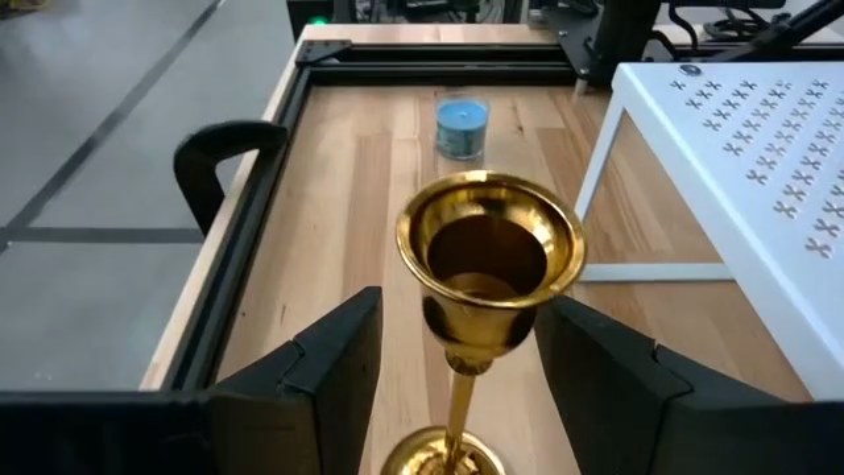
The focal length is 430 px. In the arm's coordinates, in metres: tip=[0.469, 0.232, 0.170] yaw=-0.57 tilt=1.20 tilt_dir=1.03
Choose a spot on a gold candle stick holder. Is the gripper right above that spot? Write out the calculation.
Gold candle stick holder: at (491, 265)
Where the gripper would land: (464, 315)
Error right in the image ≈ 0.005 m
Error up in the image ≈ -0.003 m
Image right, in the arm's axes = (cos(yaw), sin(yaw)) = (cos(-0.57), sin(-0.57)) = (0.842, -0.540)
Image up, in the arm's axes = (-sin(yaw), cos(yaw)) = (0.540, 0.842)
Move = error right × image right + error up × image up = 0.005 × (0.842, -0.540) + (-0.003) × (0.540, 0.842) = (0.003, -0.005) m
New position = tip + move = (0.469, 0.232) + (0.003, -0.005) = (0.472, 0.227) m
Length of the move = √(0.003² + (-0.005)²) = 0.006 m
Lined up (within 0.02 m)? 0.006 < 0.02, so yes
